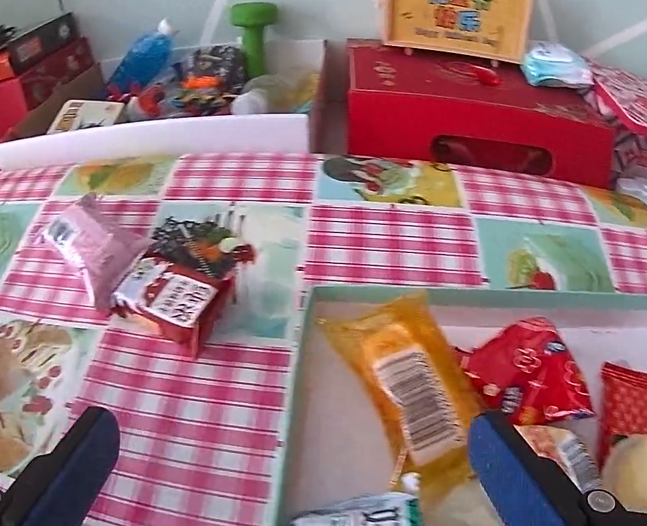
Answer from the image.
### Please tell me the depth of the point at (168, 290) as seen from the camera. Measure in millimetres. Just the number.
246

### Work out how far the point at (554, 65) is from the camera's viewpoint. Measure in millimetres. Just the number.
459

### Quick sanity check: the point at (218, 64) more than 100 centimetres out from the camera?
nope

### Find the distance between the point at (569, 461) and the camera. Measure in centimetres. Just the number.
14.4

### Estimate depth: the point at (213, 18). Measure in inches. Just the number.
23.2

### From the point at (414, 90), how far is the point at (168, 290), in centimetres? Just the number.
33.7

